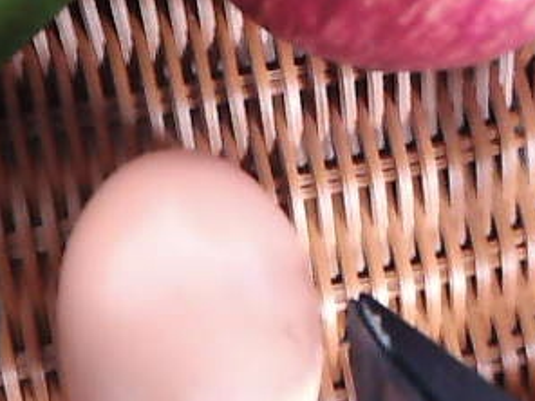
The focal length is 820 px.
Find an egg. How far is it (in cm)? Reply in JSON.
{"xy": [187, 298], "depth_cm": 12.3}
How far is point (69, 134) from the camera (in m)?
0.16
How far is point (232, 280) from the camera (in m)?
0.12
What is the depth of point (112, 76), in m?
0.16
